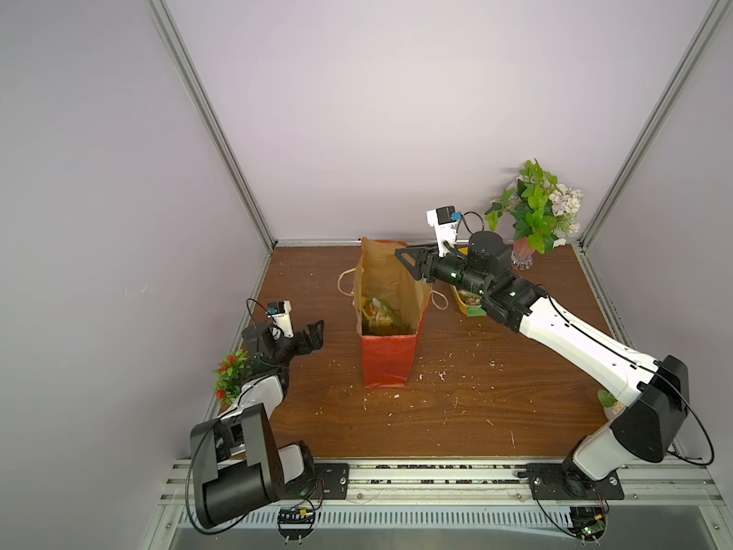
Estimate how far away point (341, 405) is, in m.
0.866
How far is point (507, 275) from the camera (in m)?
0.578
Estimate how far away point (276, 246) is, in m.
1.260
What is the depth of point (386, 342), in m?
0.711
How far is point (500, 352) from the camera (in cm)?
95.7
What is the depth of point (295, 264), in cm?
118.8
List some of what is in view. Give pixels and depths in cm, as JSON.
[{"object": "small red flower plant", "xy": [233, 370], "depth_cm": 75.7}, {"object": "green plant in glass vase", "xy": [536, 202], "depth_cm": 88.8}]
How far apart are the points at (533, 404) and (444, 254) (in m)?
0.511
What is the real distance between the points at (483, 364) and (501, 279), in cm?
44.9
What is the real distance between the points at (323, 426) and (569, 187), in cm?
94.4
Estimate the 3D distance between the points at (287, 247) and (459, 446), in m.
0.899
